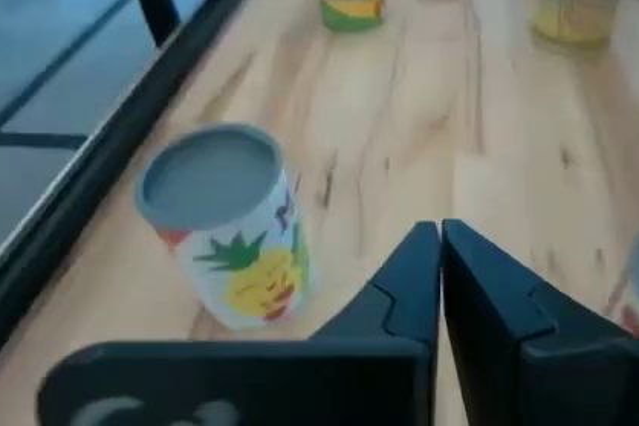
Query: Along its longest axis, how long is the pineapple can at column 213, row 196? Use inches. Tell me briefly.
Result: Around 4.0 inches long.
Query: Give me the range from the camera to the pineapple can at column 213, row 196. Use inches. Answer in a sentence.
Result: It's about 8.5 inches away.
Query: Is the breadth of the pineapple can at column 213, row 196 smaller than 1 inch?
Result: no
